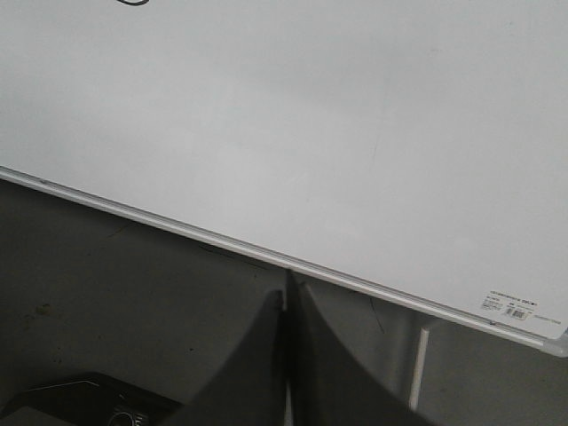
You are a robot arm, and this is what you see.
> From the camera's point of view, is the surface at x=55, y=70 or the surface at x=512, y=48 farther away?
That's the surface at x=55, y=70.
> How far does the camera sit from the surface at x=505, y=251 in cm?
It's 41.7 centimeters away.
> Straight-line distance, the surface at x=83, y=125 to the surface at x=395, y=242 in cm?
Roughly 34.5 centimeters in a straight line.
